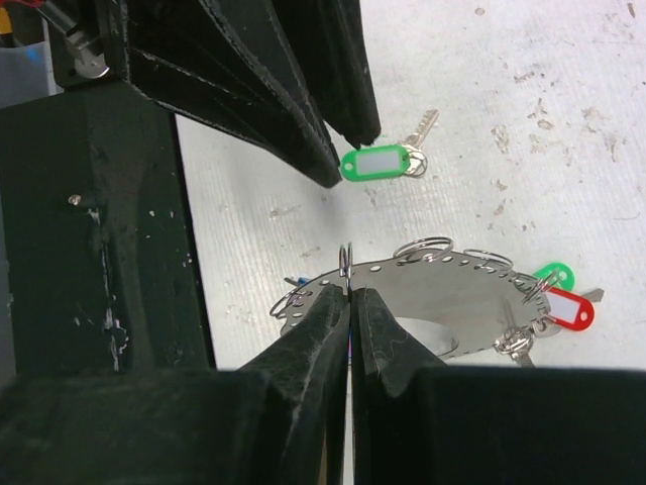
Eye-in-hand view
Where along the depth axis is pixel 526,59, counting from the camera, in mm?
305mm
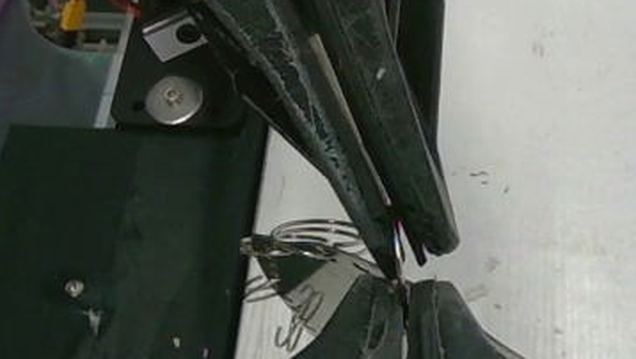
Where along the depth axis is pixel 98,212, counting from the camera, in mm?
399mm
